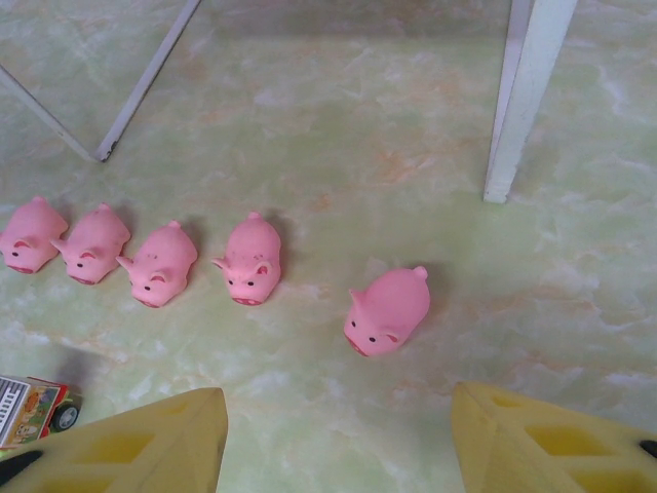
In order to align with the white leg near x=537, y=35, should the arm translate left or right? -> Right, judging by the image.
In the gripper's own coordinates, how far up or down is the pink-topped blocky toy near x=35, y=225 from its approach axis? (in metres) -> Move the gripper 0.02 metres down.
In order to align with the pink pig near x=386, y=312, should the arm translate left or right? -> Right, judging by the image.
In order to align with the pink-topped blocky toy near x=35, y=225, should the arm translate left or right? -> Left, judging by the image.
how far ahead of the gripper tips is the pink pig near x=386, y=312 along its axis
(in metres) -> Roughly 0.09 metres ahead of the tips.
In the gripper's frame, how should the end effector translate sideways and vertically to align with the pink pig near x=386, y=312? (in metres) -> It's 0.02 metres right and 0.03 metres down in the gripper's frame.
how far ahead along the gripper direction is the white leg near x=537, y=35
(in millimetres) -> Roughly 78 millimetres.
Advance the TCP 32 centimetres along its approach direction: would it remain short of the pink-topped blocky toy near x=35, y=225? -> no
